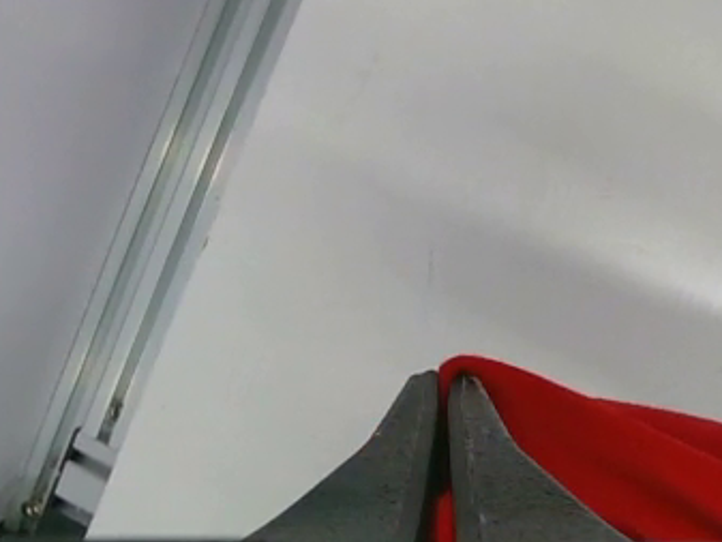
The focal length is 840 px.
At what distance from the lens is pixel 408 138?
41.8 centimetres

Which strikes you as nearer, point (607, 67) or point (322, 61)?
point (607, 67)

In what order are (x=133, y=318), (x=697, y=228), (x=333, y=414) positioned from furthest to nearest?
(x=133, y=318) → (x=333, y=414) → (x=697, y=228)

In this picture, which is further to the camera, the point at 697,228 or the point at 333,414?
the point at 333,414

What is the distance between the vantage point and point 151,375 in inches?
18.18

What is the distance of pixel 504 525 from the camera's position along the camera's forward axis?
0.260 ft

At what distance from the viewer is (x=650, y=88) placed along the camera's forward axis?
0.38 meters

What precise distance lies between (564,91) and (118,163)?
254mm

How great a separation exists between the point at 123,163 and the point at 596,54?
0.887 ft

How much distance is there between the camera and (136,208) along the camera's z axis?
497 millimetres

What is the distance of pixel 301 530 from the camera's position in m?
0.08

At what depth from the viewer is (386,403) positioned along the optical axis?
41.9 cm

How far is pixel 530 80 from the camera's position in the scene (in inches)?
15.77

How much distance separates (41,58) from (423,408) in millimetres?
348

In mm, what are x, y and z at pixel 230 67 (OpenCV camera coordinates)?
(-70, -111, 474)

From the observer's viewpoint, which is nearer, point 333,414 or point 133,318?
point 333,414

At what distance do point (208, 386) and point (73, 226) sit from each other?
0.12 meters

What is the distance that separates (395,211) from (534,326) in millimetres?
89

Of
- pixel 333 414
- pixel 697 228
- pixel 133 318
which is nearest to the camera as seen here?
pixel 697 228

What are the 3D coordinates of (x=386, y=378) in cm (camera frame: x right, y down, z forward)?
(1.3, 5.3, 41.9)

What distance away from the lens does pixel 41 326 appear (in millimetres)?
498

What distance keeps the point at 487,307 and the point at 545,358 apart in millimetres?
37

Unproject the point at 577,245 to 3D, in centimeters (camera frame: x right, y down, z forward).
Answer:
(10.3, -1.2, 39.2)
